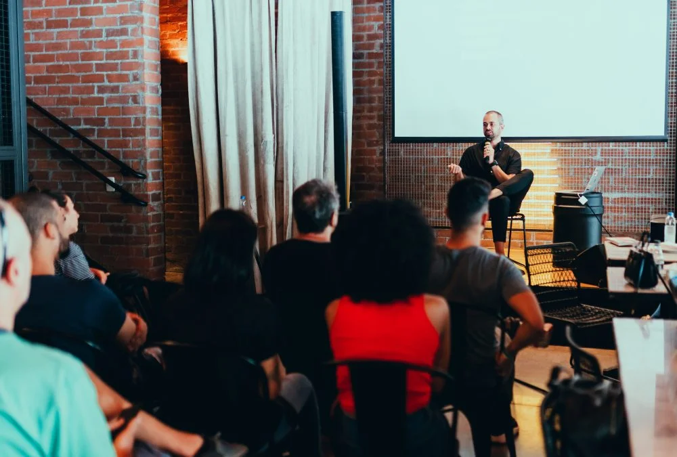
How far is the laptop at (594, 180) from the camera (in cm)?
566.4
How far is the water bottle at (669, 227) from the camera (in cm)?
416.0
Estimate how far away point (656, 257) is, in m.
3.445
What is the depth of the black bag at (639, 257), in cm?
305.1
